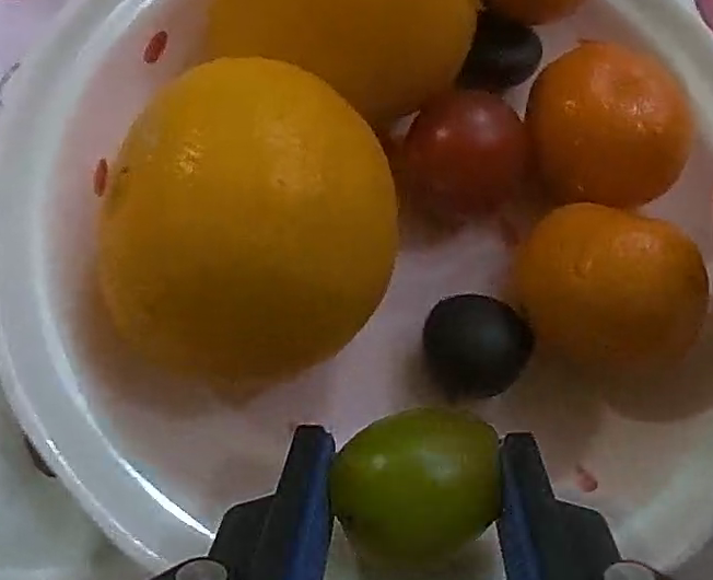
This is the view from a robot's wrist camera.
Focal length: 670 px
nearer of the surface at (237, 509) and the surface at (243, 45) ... The surface at (237, 509).
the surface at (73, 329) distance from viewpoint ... 13.2 centimeters.
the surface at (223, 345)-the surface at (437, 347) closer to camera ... The surface at (223, 345).
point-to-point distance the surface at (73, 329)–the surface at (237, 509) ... 5.8 centimeters.
